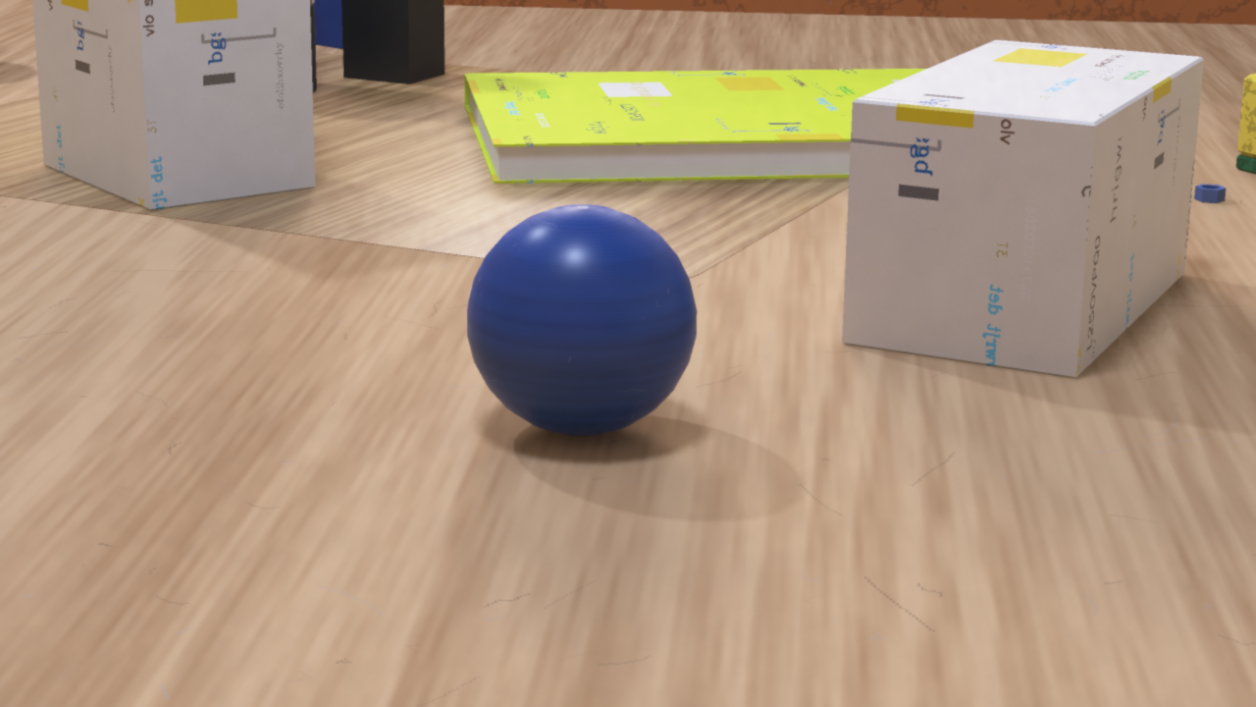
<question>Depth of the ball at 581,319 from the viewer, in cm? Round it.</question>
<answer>approx. 50 centimeters</answer>
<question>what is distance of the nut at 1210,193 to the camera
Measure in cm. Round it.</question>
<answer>approx. 79 centimeters</answer>
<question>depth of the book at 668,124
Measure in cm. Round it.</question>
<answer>approx. 85 centimeters</answer>
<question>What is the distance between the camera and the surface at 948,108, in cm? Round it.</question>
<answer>approx. 58 centimeters</answer>
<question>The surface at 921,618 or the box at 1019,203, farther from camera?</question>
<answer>the box at 1019,203</answer>
